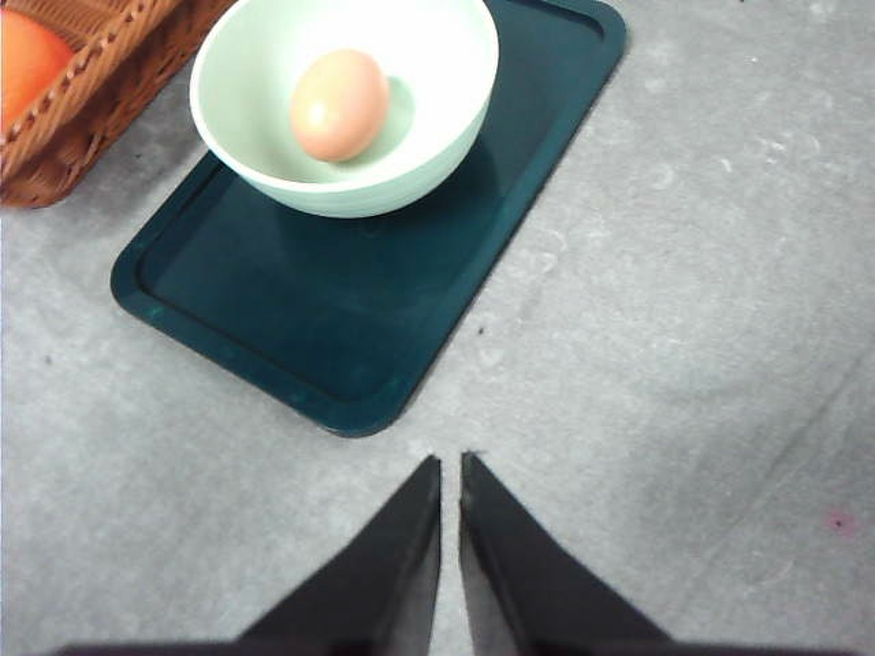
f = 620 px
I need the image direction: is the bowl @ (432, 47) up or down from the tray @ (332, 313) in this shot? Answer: up
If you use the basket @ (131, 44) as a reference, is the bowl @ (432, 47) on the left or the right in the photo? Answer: right
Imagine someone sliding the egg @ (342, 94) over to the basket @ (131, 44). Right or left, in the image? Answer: left
